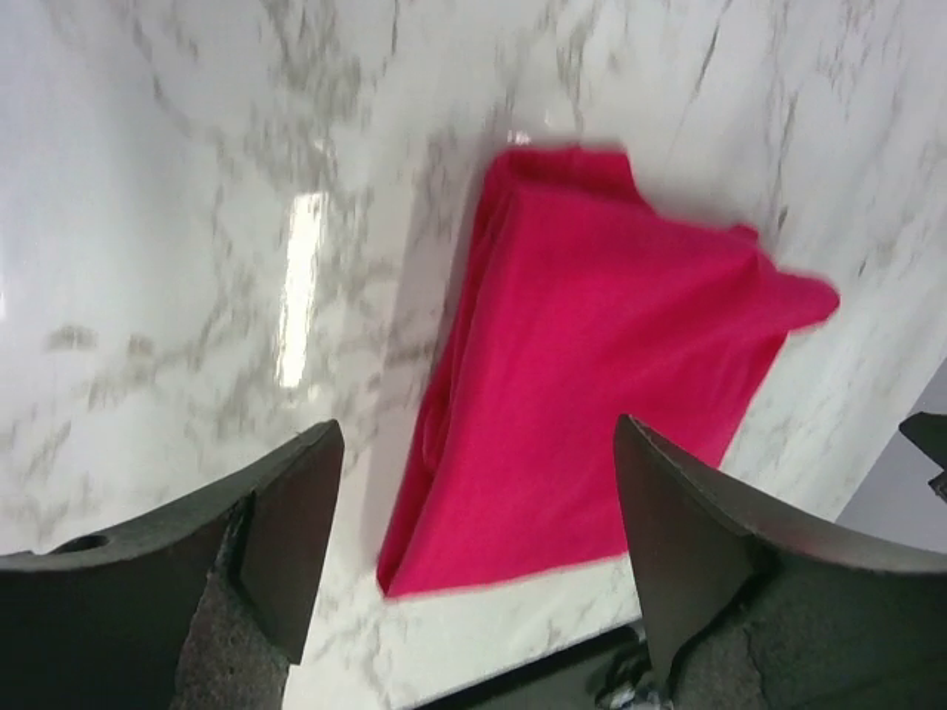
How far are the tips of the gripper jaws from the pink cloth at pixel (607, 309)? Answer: About 4.5 in straight-line.
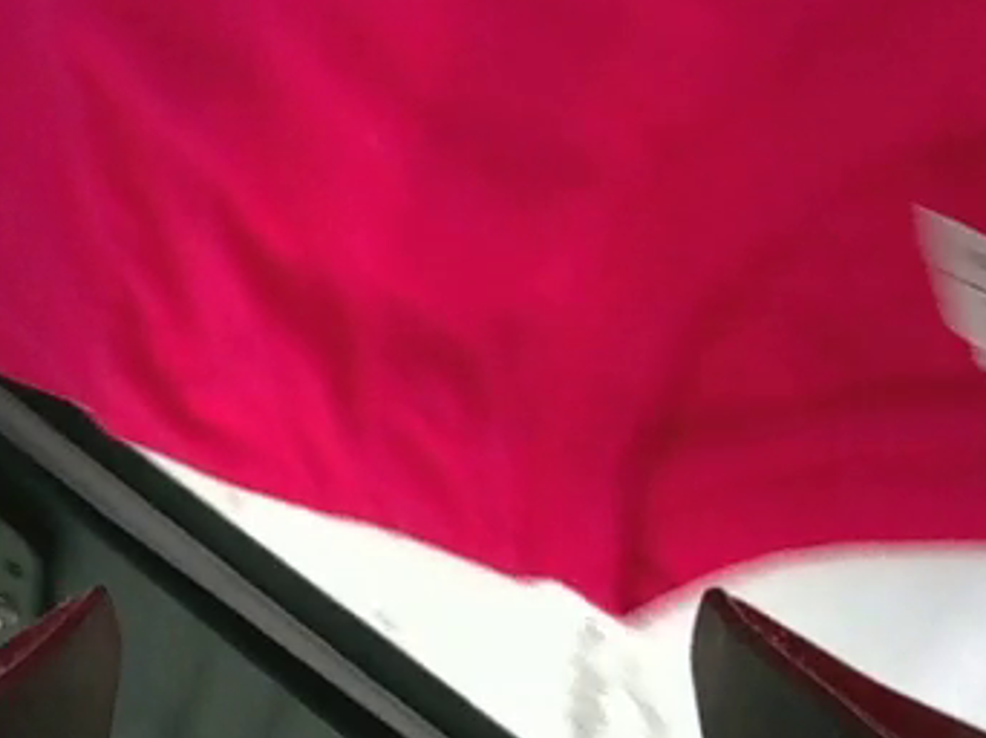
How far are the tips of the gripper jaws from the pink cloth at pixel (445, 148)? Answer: About 3.7 in straight-line.
